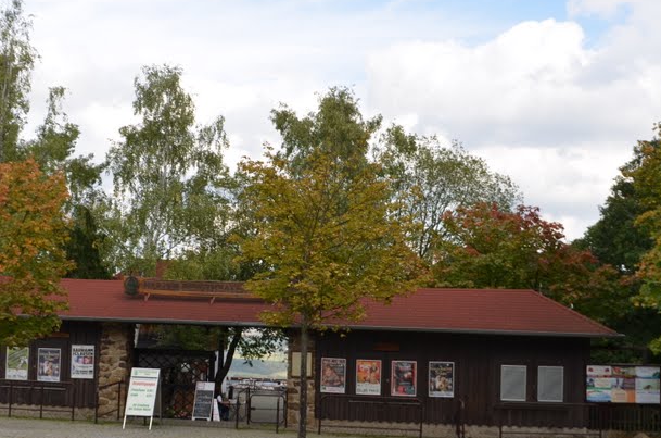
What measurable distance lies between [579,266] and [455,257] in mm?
4735

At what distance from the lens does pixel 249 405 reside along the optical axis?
2636 centimetres

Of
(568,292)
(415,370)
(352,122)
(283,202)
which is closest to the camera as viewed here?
(283,202)

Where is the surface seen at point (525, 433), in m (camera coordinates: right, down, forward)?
(5.19, 5.70, 26.33)

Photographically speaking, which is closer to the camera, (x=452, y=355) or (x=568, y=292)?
(x=452, y=355)

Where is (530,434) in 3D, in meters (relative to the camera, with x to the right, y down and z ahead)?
(5.30, 5.71, 26.28)

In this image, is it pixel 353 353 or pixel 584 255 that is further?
pixel 584 255

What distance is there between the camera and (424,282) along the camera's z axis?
73.8 feet

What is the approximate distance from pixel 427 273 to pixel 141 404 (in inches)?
436

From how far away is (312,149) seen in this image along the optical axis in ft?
135

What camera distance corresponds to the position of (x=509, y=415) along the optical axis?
2651 cm

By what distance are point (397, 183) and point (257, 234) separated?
1066 inches

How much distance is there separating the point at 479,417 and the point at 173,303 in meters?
9.22

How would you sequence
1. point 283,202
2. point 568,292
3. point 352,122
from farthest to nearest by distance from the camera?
1. point 352,122
2. point 568,292
3. point 283,202

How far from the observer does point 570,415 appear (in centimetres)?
2641

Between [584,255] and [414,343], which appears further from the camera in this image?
[584,255]

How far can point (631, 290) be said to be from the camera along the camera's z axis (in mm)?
41448

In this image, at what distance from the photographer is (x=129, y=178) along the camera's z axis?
4258cm

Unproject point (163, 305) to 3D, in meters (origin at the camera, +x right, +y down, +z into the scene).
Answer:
(-4.83, 2.51, 28.06)

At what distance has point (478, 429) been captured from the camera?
2645 centimetres

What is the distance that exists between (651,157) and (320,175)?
981 cm

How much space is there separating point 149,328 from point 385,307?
314 inches

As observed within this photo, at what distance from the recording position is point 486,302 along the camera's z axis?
28.4 meters
